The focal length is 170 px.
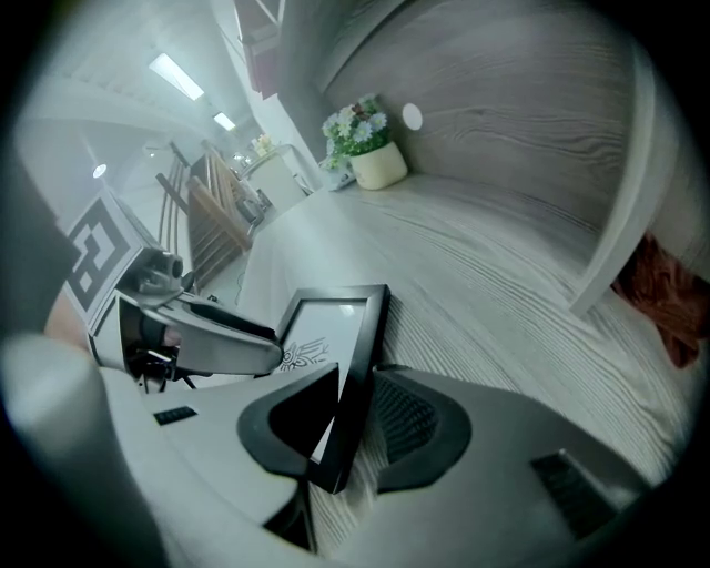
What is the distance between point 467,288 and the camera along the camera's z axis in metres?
0.12

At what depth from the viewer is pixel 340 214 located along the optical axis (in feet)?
1.07

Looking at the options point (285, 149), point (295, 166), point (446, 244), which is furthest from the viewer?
point (295, 166)

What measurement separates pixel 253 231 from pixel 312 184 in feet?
5.91

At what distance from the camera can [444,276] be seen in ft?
0.45

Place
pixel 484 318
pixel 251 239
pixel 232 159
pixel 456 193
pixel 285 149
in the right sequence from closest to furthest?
1. pixel 484 318
2. pixel 456 193
3. pixel 285 149
4. pixel 251 239
5. pixel 232 159

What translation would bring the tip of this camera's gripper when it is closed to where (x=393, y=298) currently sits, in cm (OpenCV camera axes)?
(4.2, -3.5, 4.1)

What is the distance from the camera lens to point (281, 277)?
0.27m

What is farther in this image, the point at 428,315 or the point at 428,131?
the point at 428,131

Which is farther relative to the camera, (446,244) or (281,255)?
(281,255)

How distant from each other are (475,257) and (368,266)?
0.11 meters

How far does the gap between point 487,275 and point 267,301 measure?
27.7 centimetres

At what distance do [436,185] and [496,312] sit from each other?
9.33 inches

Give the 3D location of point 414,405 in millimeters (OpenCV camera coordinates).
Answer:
(27, 56, 61)

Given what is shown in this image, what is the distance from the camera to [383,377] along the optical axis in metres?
0.09

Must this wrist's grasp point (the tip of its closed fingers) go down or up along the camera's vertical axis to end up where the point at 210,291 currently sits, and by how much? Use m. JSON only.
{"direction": "down", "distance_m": 0.149}

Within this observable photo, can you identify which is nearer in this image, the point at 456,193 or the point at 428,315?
the point at 428,315

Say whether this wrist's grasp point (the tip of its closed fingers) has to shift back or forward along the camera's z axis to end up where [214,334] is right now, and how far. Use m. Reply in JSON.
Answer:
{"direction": "back", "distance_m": 0.020}

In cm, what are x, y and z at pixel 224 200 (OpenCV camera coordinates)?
(-224.9, -136.8, 230.9)

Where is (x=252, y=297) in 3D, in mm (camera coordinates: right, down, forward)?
(-183, 34, 272)

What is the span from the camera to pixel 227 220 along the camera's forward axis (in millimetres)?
2096

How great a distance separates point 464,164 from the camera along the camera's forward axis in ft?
0.67

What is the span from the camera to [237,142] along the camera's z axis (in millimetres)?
2759

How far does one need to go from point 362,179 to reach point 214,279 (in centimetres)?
327.1

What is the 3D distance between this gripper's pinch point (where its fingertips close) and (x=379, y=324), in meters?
0.04

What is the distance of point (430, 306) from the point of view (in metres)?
0.13

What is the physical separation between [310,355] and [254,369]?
0.05 m
